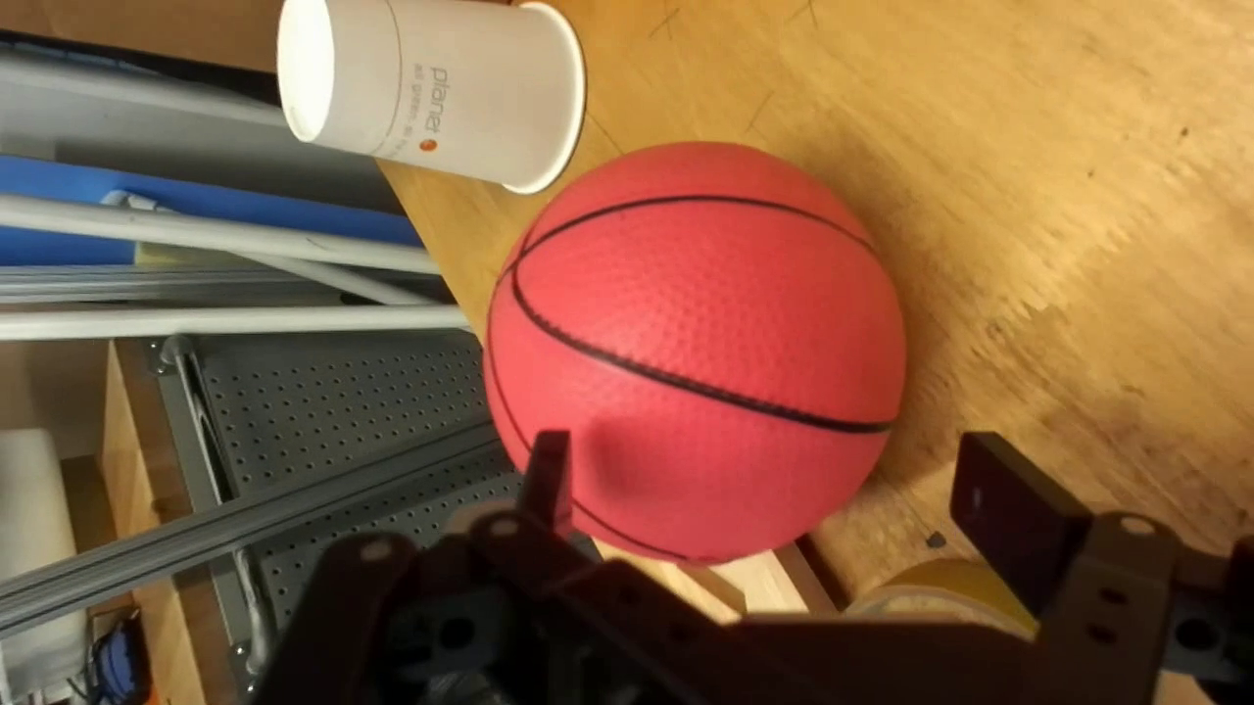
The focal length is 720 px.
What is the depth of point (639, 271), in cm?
16.1
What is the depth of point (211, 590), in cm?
78.7
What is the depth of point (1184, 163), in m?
0.171
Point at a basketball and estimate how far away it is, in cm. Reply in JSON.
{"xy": [706, 333], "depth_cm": 15.7}
